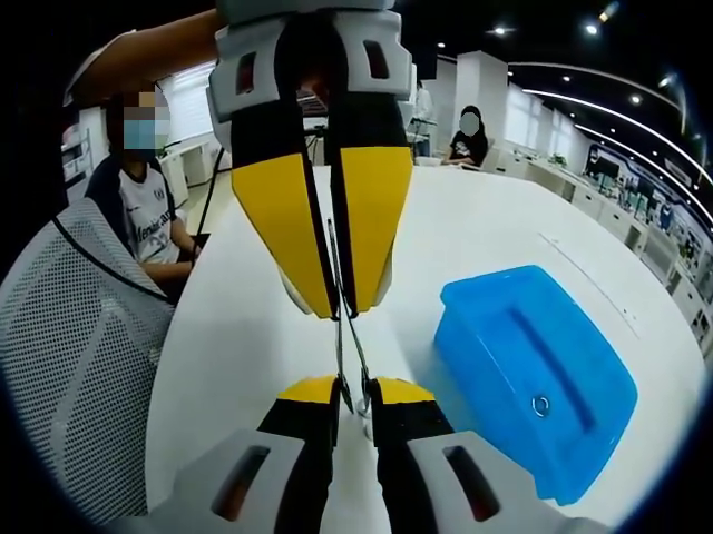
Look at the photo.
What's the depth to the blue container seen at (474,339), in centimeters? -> 12.2 cm
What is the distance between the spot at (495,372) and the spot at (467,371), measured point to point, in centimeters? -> 2.8 cm
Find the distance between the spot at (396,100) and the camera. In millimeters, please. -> 60 mm
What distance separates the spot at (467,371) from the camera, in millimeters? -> 131 mm
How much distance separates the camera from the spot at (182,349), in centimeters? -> 15.0 cm
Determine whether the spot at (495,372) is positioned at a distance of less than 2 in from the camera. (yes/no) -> no
